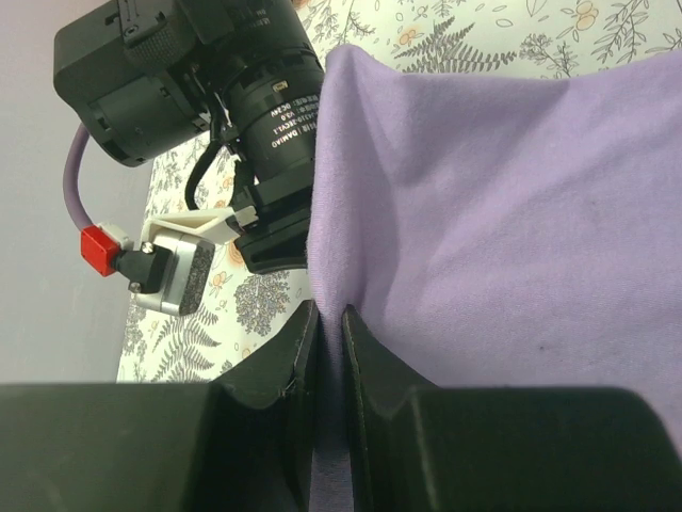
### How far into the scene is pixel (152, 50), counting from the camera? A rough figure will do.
0.19 m from the camera.

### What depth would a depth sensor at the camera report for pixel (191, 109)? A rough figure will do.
0.21 m or so.

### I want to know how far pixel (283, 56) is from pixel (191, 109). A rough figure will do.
0.05 m

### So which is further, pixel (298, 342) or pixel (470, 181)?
I'd go with pixel (470, 181).

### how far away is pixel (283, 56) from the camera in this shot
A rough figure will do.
0.20 m.

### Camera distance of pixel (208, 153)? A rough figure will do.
Depth: 0.23 m.

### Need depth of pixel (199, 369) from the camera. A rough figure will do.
Looks like 0.36 m.

